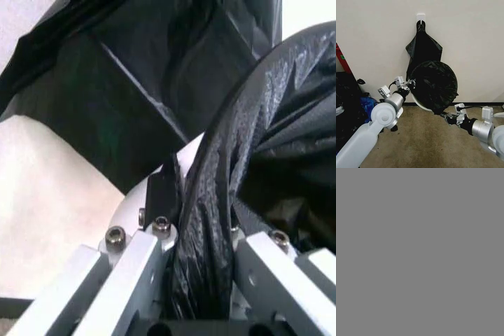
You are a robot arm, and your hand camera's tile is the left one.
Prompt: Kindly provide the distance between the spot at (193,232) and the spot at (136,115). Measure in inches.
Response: 9.0 in

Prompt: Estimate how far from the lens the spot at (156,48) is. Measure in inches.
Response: 11.0 in

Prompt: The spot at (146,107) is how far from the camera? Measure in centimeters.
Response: 29.8 cm

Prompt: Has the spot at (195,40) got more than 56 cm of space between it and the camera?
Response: no

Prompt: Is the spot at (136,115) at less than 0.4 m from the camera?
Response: yes

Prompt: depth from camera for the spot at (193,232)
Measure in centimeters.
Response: 9.2 cm

